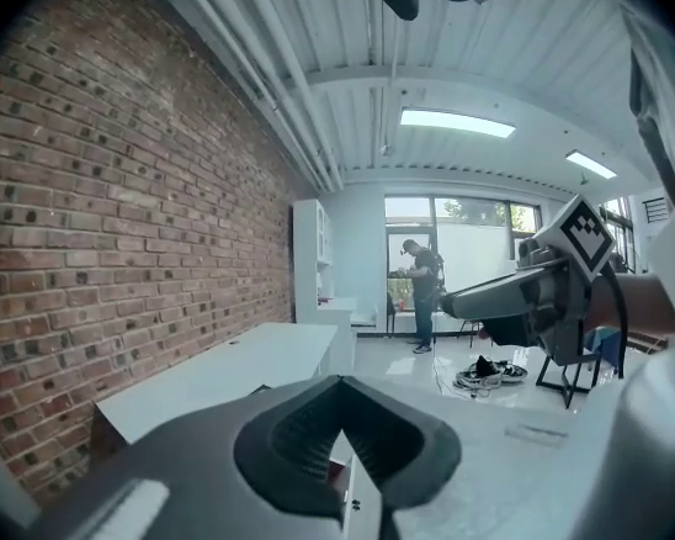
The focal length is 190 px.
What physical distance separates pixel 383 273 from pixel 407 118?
7.086 ft

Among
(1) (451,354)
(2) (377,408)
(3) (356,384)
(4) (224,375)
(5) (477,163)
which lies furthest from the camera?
(5) (477,163)

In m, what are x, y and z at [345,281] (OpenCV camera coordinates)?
(0.131, 0.191, 3.022)

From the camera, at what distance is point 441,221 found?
10.178 feet

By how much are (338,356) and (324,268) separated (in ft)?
3.830

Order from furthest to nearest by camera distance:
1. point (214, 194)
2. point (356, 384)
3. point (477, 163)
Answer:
1. point (477, 163)
2. point (214, 194)
3. point (356, 384)

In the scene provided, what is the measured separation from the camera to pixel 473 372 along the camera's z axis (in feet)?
4.842

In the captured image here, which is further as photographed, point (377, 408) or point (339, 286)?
point (339, 286)

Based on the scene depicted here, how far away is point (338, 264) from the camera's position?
119.60 inches

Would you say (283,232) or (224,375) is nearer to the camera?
(224,375)

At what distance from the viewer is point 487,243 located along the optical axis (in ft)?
9.710

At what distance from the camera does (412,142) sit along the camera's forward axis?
2197 millimetres

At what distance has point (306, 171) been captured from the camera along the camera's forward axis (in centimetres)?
244.6

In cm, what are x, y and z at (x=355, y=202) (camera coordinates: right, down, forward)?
(30.2, -114.1, 307.3)

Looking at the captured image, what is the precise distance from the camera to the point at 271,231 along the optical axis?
5.166 feet

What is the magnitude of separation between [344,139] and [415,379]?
9.877ft

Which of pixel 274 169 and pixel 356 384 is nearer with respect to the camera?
pixel 356 384

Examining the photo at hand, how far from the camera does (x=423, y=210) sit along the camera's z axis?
3179 millimetres

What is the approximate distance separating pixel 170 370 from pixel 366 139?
295.5 cm

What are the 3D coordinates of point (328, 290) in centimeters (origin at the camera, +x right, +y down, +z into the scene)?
(-12.5, 27.6, 250.4)

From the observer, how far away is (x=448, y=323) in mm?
2673

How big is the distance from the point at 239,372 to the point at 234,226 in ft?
2.866

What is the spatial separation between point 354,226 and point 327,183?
2.665 feet
